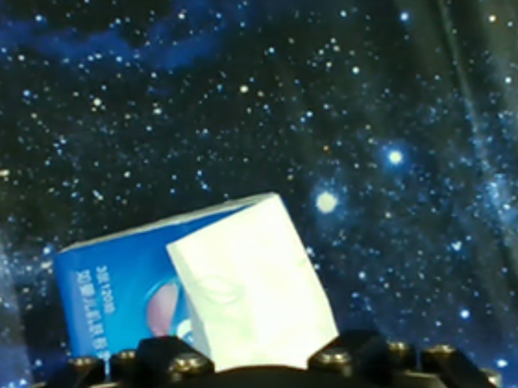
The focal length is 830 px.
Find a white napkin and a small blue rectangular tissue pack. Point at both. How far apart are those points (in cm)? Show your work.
White napkin: pixel (261, 315), depth ~ 31.1 cm
Small blue rectangular tissue pack: pixel (124, 305), depth ~ 31.9 cm
Difference in the image plane ~ 5.2 cm
Depth difference = 31.9 - 31.1 = 0.8 cm
Total distance = sqrt(difference in the image plane**2 + depth difference**2) = sqrt(5.2**2 + 0.8**2) = 5.3 cm
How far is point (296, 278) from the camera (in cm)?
31.6
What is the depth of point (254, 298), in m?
0.31
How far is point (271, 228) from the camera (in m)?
0.32
